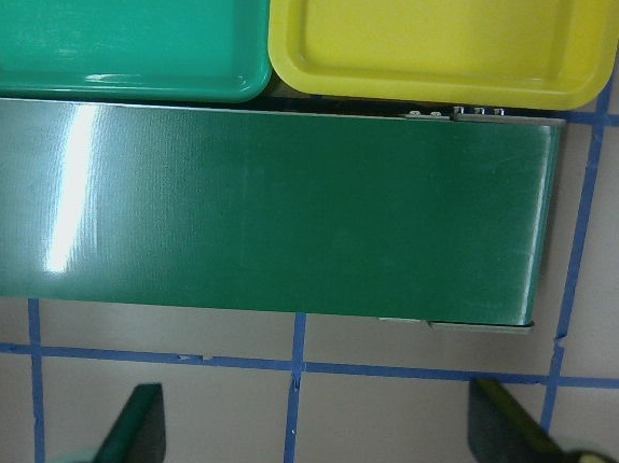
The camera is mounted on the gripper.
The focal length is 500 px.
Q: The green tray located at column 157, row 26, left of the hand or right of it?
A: The green tray located at column 157, row 26? left.
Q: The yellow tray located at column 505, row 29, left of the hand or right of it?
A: The yellow tray located at column 505, row 29? right.
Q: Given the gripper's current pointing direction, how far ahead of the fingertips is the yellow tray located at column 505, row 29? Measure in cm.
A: 26.5 cm forward.
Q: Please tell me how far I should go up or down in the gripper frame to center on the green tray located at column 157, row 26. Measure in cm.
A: The gripper should go 18.1 cm up.
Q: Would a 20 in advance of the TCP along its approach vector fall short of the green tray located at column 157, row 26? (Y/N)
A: N
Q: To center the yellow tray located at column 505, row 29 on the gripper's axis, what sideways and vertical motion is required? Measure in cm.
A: Move 17.2 cm right and 17.7 cm up.
